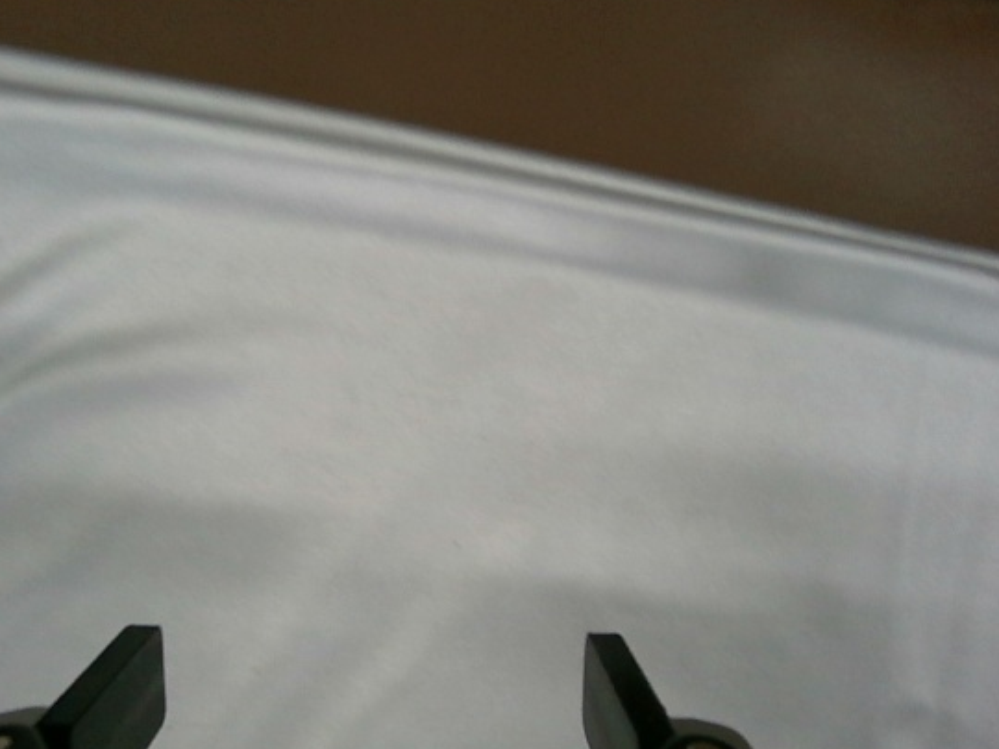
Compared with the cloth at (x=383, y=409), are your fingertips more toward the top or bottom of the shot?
Bottom.
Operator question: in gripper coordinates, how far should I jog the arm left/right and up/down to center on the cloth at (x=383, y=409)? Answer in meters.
0.006 metres left, then 0.043 metres up.
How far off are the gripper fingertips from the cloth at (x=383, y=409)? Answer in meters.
0.158 metres.
